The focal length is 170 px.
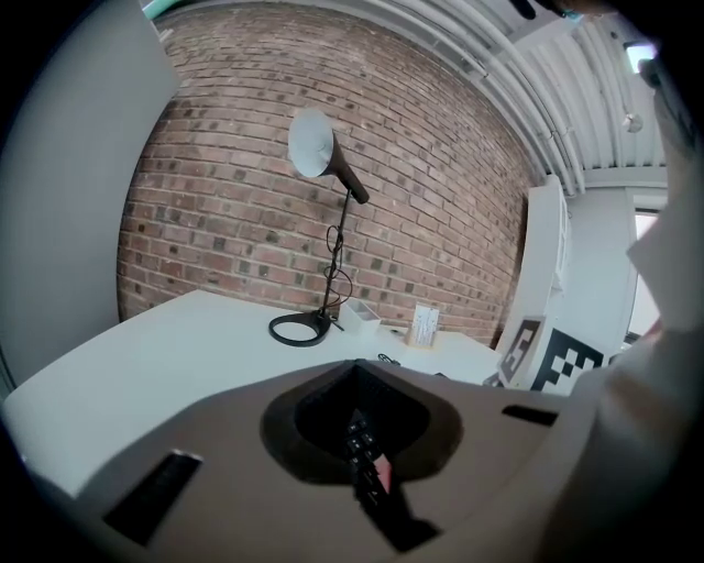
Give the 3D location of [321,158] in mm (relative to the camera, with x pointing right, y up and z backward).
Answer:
(-76, 289, -343)

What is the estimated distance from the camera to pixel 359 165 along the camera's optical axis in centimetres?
53.6

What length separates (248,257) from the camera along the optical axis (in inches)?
19.03

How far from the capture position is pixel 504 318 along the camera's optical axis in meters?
1.054

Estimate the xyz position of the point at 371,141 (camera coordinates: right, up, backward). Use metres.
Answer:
(0.069, 0.533, -0.529)

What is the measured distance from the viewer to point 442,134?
24.09 inches

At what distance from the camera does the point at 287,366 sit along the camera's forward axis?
0.877 ft

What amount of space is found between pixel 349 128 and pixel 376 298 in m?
0.673

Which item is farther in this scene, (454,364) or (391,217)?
(391,217)

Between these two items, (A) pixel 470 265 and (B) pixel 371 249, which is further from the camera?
(A) pixel 470 265

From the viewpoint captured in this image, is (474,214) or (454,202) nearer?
(454,202)

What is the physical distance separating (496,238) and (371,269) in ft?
2.969

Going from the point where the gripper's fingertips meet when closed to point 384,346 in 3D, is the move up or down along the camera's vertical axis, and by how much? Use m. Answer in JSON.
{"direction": "down", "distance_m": 0.144}

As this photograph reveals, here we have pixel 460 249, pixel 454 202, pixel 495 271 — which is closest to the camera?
pixel 454 202

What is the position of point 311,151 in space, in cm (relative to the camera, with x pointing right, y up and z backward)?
(-9.9, 30.5, -33.0)

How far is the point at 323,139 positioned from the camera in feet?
0.999

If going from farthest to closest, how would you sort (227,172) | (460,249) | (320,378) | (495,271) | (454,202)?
(495,271), (460,249), (454,202), (227,172), (320,378)

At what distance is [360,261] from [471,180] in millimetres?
780

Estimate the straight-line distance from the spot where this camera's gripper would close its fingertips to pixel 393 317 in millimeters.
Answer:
611

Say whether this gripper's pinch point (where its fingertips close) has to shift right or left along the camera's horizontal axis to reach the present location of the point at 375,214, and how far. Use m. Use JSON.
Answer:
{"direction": "right", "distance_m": 0.074}

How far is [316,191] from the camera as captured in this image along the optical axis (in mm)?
512

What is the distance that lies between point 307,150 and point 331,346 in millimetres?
481

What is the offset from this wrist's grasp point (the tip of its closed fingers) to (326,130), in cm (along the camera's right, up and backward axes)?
(-6.5, 36.7, -16.6)

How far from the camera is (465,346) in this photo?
0.592 m

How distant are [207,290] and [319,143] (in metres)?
0.561

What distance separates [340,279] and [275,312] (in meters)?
0.246

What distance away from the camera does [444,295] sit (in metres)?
0.766
